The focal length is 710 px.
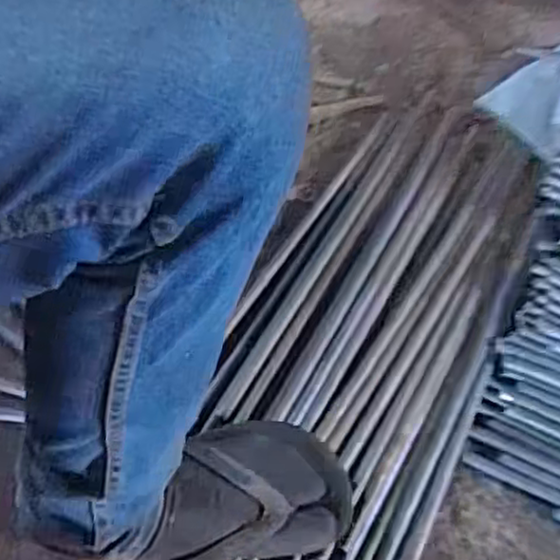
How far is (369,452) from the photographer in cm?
63.4

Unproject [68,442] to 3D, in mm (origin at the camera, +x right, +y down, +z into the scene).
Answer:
(-128, 99, 433)

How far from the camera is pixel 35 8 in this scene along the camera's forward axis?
8.94 inches

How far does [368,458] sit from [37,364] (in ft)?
1.12

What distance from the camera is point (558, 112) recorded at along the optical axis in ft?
2.79

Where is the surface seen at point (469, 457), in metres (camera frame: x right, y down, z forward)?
(0.172, 0.161, 0.651)

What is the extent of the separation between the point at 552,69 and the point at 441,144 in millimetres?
189

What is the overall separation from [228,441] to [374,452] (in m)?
0.13

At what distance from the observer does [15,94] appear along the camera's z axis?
0.23m

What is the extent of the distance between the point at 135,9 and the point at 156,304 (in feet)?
0.45

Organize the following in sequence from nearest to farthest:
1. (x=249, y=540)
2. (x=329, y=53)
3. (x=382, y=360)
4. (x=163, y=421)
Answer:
(x=163, y=421), (x=249, y=540), (x=382, y=360), (x=329, y=53)

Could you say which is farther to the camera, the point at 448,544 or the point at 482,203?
the point at 482,203

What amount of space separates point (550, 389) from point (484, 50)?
473mm

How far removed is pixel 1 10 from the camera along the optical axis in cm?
22.7

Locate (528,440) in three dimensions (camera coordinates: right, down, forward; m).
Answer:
(0.227, 0.147, 0.656)

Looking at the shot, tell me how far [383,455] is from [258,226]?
38.5 centimetres

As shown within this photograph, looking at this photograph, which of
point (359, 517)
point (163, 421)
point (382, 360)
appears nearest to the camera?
point (163, 421)

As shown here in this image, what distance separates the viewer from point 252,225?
0.30m

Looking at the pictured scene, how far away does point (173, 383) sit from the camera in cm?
41.1

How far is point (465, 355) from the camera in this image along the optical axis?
2.242ft

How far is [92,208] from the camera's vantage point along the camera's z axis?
25.2 centimetres

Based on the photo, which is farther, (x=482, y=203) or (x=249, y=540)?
(x=482, y=203)

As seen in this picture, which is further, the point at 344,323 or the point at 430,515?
the point at 344,323
